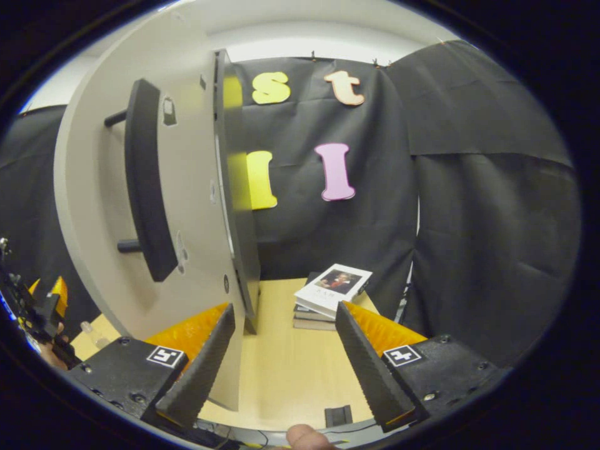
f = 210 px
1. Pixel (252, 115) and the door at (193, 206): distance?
roughly 816 millimeters
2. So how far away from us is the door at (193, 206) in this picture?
roughly 241 millimeters
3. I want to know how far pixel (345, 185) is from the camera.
roughly 878 millimeters
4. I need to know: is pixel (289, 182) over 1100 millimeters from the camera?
no
